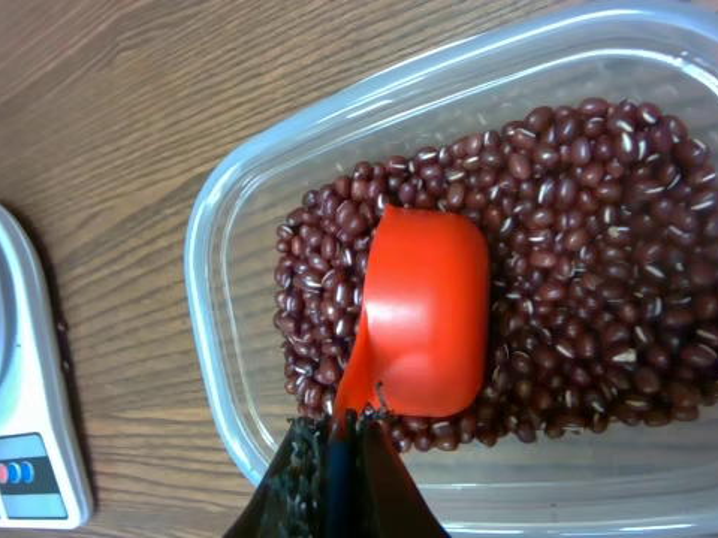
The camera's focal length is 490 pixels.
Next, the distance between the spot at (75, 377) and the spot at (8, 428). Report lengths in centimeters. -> 5.0 centimeters
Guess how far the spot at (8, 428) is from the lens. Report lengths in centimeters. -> 29.3 centimeters
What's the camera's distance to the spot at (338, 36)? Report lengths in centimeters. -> 20.9 centimeters
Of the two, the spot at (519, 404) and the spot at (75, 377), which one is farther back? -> the spot at (75, 377)
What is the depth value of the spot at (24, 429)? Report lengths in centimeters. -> 28.6 centimeters
